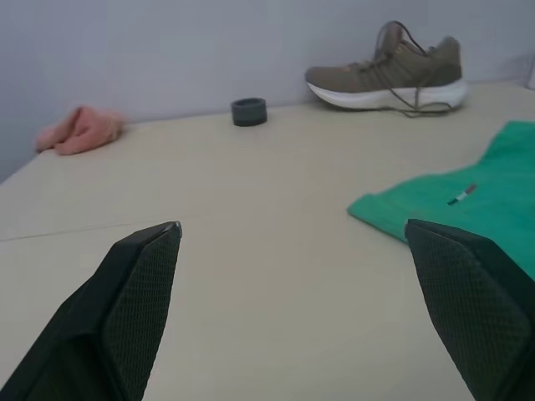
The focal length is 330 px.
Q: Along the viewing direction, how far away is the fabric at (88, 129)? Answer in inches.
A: 22.4 in
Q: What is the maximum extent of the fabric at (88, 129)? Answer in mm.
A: 161 mm
